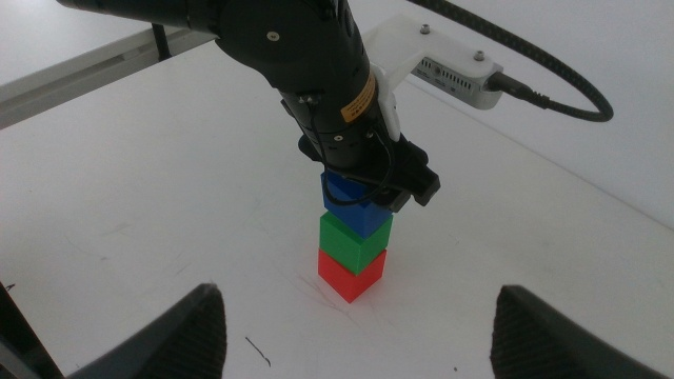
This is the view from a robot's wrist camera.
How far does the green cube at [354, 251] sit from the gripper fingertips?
12.6 inches
